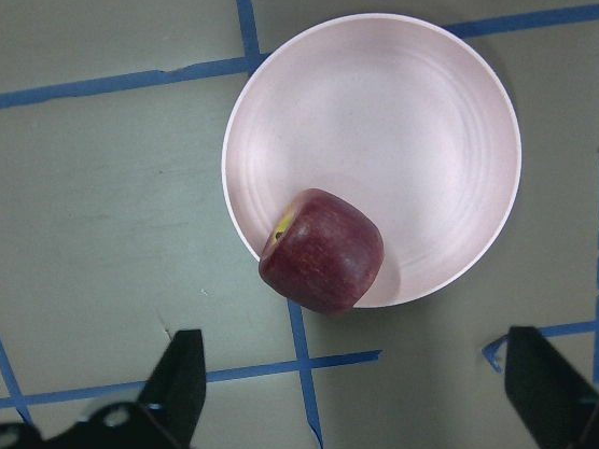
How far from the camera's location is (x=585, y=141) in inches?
13.63

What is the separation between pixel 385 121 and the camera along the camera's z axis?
340 millimetres

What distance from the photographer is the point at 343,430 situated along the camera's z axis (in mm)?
431

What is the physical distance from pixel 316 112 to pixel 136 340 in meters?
0.228

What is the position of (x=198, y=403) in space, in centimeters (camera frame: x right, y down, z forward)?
(-2.7, 4.8, 13.8)

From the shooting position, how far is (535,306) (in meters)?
0.389

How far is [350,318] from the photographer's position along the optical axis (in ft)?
1.299

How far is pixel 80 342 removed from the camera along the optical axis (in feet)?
1.334

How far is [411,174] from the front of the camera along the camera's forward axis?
13.88 inches

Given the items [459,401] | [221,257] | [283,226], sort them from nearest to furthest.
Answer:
[283,226], [221,257], [459,401]

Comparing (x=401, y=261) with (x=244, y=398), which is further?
(x=244, y=398)

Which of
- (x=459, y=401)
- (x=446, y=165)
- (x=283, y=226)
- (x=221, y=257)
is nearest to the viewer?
(x=283, y=226)

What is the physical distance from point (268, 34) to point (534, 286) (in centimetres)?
27.1

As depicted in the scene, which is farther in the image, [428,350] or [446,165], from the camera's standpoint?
[428,350]

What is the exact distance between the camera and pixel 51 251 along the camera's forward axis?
381 mm

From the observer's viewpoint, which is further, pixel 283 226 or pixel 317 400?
pixel 317 400

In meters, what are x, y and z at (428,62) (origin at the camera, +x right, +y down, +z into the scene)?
(0.082, -0.104, 0.319)

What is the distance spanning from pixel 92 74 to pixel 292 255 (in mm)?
184

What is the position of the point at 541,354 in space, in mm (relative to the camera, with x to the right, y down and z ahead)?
(59, 32, 122)

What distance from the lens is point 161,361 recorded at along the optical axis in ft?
0.409

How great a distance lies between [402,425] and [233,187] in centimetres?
25.2

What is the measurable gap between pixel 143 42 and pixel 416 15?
0.586 ft

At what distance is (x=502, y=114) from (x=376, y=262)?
125 mm
